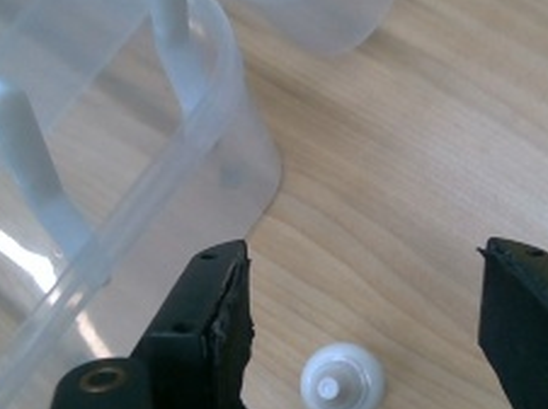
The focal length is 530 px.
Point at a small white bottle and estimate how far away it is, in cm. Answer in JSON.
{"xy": [345, 378], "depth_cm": 17.1}
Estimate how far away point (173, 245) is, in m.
0.26
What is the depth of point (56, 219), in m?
0.15
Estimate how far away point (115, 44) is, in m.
0.29
